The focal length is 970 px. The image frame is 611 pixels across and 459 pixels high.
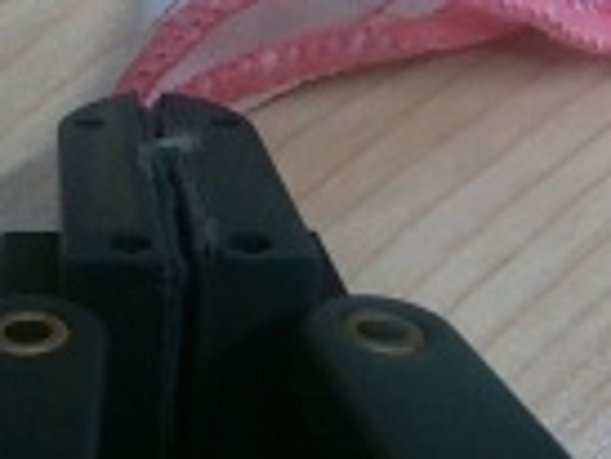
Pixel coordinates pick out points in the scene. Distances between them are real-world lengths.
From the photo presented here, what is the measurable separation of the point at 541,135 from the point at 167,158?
0.058 m

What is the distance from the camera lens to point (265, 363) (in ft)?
0.257

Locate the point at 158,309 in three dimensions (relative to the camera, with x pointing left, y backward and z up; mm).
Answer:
(11, -76, -6)

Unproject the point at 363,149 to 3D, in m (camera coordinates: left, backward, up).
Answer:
(-0.007, -0.124, 0.010)

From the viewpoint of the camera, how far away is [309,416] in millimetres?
71

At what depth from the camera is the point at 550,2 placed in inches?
5.21

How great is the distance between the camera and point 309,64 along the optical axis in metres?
0.117

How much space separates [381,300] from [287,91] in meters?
0.043

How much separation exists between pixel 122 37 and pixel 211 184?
0.150 feet

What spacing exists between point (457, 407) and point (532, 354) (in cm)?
5.2

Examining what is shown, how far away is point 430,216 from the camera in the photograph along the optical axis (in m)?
0.122

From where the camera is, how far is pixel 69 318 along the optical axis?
7.1 cm

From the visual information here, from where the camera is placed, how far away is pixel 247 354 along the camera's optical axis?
0.256 feet

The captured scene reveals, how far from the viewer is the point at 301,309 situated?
0.256 feet

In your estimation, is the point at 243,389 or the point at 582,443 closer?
the point at 243,389

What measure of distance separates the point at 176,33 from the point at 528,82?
2.03 inches

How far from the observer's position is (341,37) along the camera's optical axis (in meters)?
0.120

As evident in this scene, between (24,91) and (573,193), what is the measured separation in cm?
6.8

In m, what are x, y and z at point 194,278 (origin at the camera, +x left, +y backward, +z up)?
(0.009, -0.077, -0.004)
